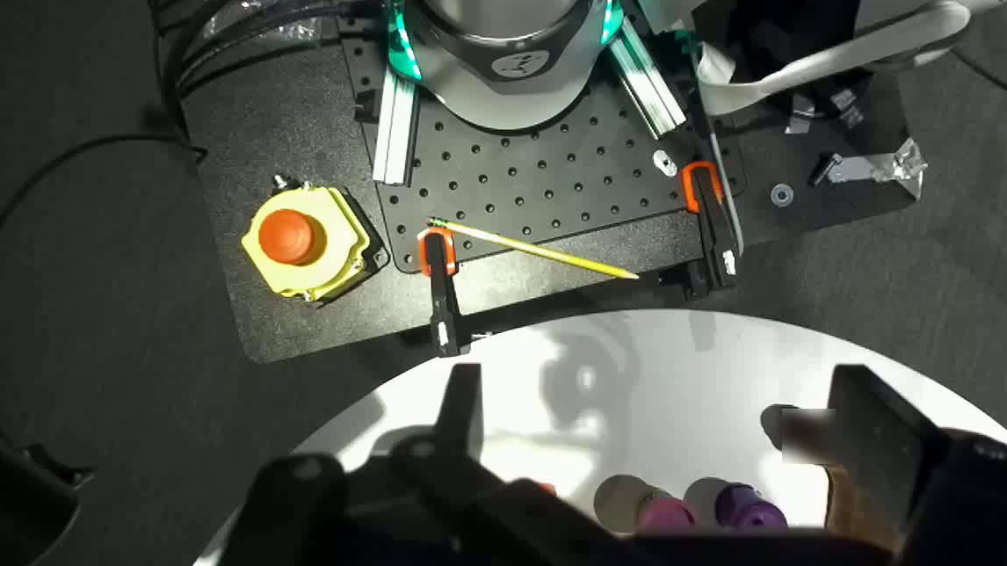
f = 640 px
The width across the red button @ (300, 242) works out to 41 mm.
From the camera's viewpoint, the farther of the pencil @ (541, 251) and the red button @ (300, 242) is the pencil.
